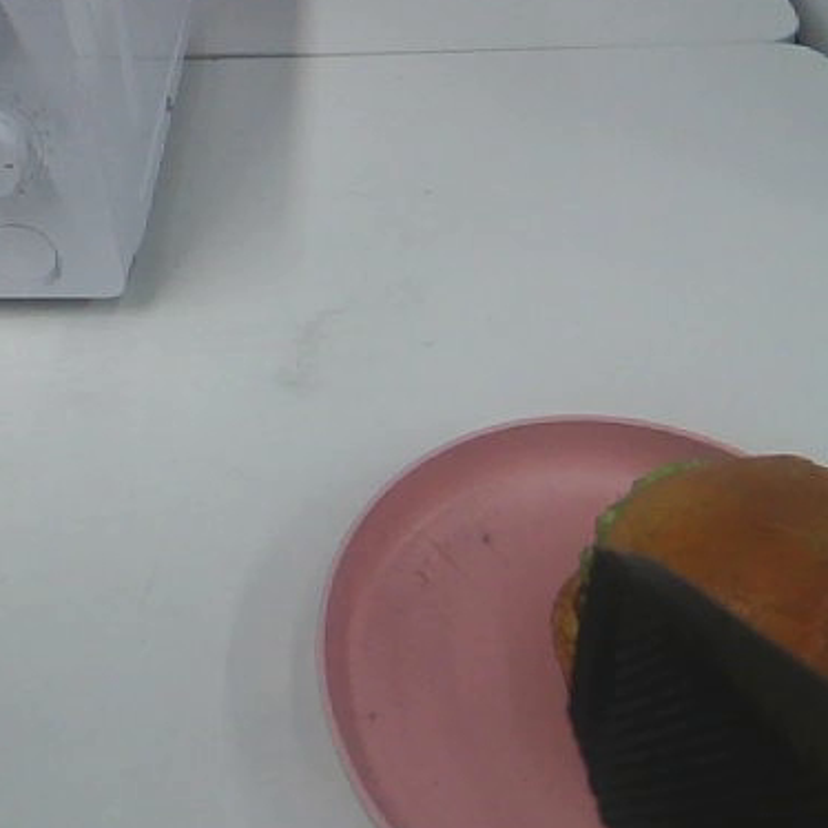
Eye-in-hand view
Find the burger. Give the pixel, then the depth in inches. [784, 565], 12.3 inches
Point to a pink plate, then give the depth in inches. [450, 636], 16.4 inches
